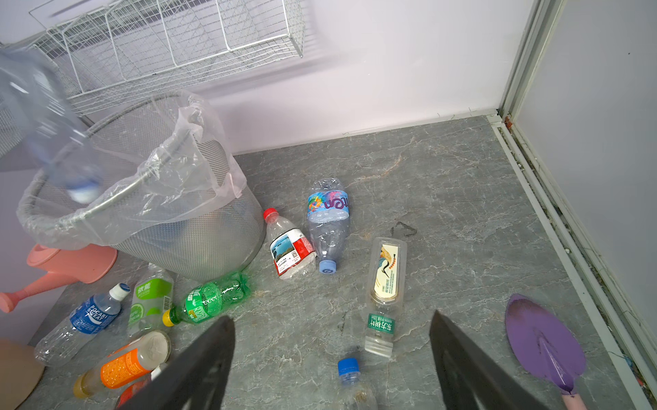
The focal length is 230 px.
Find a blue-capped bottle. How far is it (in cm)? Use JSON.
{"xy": [99, 309], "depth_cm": 47.4}
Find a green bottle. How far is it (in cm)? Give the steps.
Pixel: (208, 299)
Endpoints: (163, 322), (246, 282)
Span in the image = sqrt((246 - 163)**2 + (322 - 282)**2) = 92 px
Real span ~ 16.5 cm
Distance = focal length * real span / span in the image = 230 * 16.5 / 92 = 41.2 cm
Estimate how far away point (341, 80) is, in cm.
57.4
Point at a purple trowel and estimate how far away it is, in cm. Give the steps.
Pixel: (546, 347)
Endpoints: (530, 372), (569, 330)
Span in the image = sqrt((569 - 530)**2 + (372 - 330)**2) = 57 px
Real span ~ 7.3 cm
Distance = focal length * real span / span in the image = 230 * 7.3 / 57 = 29.5 cm
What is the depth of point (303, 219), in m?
0.540
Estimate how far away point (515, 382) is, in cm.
6.2
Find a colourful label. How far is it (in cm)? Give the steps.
Pixel: (382, 323)
Endpoints: (368, 320), (394, 326)
Span in the image = sqrt((394 - 368)**2 + (326 - 320)**2) = 27 px
Real span ~ 3.9 cm
Distance = focal length * real span / span in the image = 230 * 3.9 / 27 = 33.2 cm
